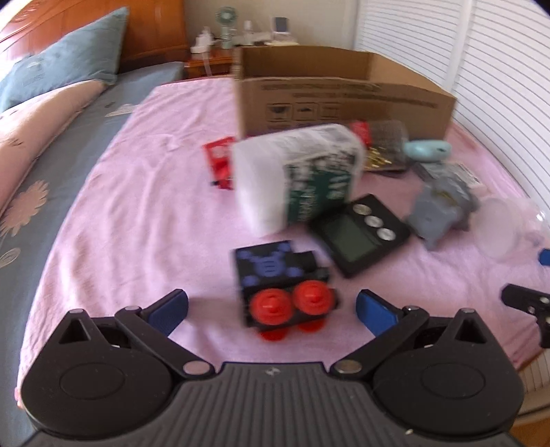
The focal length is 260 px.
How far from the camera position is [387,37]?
0.785 meters

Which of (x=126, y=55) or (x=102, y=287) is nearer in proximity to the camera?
(x=102, y=287)

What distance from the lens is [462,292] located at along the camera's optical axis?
14.6 centimetres

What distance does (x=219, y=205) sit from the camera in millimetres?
200

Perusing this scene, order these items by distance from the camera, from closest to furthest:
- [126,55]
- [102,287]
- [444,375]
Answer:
1. [444,375]
2. [102,287]
3. [126,55]

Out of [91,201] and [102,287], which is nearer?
[102,287]

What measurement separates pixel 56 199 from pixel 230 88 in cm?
35.5

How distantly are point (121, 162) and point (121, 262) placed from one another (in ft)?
0.456

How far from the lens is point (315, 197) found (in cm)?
16.7

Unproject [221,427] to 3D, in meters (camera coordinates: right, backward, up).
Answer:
(-0.011, -0.038, -0.040)

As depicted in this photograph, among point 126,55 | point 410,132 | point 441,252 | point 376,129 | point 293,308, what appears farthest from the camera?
point 126,55

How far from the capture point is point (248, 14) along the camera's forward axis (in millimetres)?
917

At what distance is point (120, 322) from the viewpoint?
0.076 m

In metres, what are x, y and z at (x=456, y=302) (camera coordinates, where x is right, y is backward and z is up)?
(0.128, -0.142, -0.055)

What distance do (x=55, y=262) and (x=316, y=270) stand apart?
0.210 meters

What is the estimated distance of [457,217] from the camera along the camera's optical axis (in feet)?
0.478

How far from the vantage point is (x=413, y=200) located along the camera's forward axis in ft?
0.685

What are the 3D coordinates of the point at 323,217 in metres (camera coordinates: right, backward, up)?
(0.035, -0.182, 0.005)

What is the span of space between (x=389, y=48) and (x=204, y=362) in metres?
1.163

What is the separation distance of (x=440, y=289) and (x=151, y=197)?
0.792ft

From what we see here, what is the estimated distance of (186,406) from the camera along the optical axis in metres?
0.043

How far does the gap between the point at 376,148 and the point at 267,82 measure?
0.106m

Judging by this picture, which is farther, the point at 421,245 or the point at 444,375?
the point at 421,245
